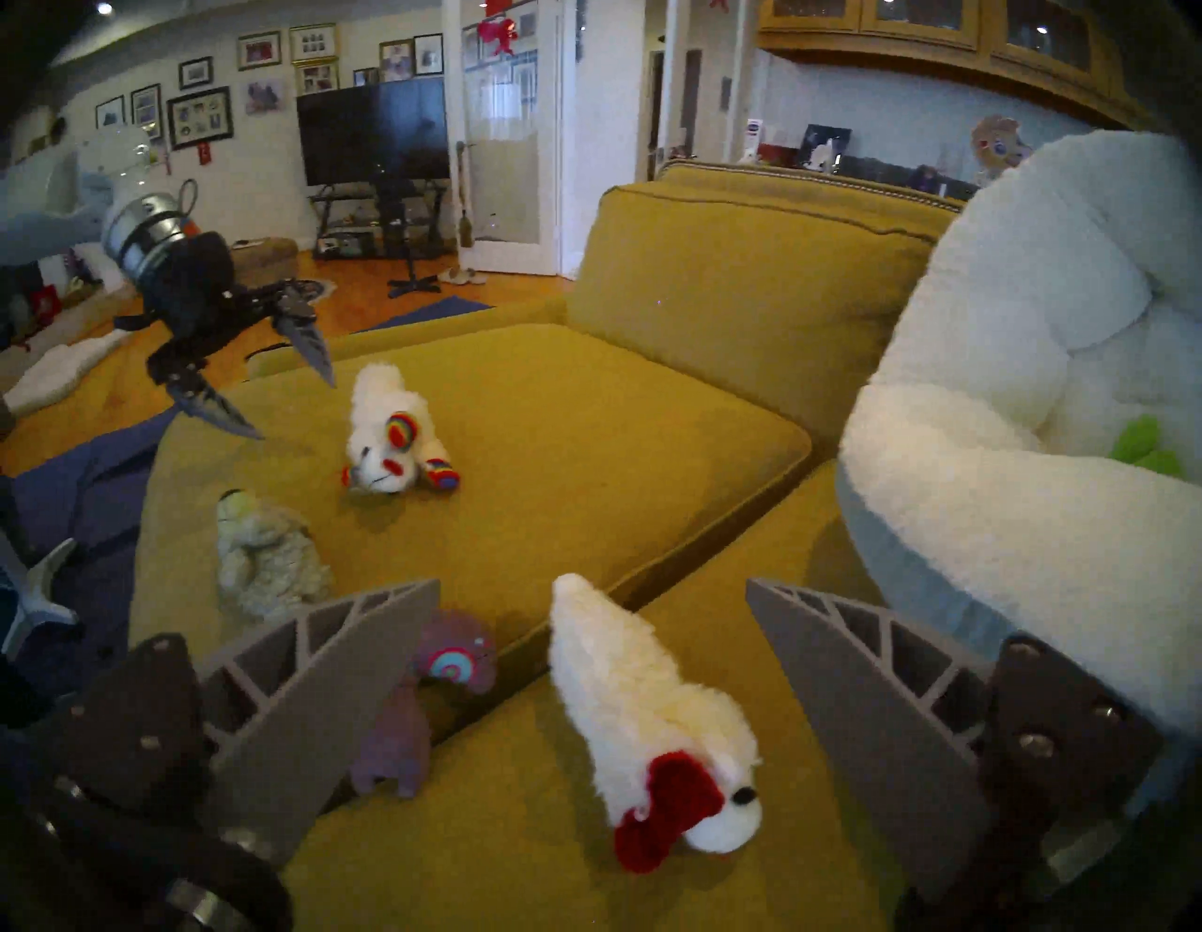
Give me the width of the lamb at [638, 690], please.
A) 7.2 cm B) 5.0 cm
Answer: A) 7.2 cm
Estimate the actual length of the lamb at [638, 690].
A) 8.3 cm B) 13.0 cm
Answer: B) 13.0 cm
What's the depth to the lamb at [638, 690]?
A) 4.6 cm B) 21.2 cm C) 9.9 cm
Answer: B) 21.2 cm
